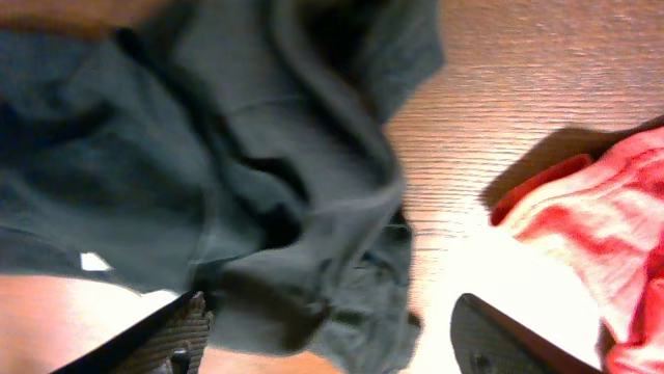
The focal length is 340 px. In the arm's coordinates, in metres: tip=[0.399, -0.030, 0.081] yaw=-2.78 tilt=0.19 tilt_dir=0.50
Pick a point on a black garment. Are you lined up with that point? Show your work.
Black garment: pixel (199, 165)
Where the gripper would land: (361, 179)
Error right in the image: about -0.082 m
Error up in the image: about 0.007 m
Image right, in the arm's axes = (cos(yaw), sin(yaw)) = (cos(-2.78), sin(-2.78)) = (-0.935, -0.354)
Image up, in the arm's axes = (-sin(yaw), cos(yaw)) = (0.354, -0.935)
Move = error right * image right + error up * image up = -0.082 * (-0.935, -0.354) + 0.007 * (0.354, -0.935) = (0.079, 0.022) m
Target = tip + move = (0.399, -0.030) + (0.079, 0.022) = (0.478, -0.008) m
Length of the move = sqrt(0.079^2 + 0.022^2) = 0.082 m
Lined up (within 0.02 m)? 0.082 >= 0.02, so no
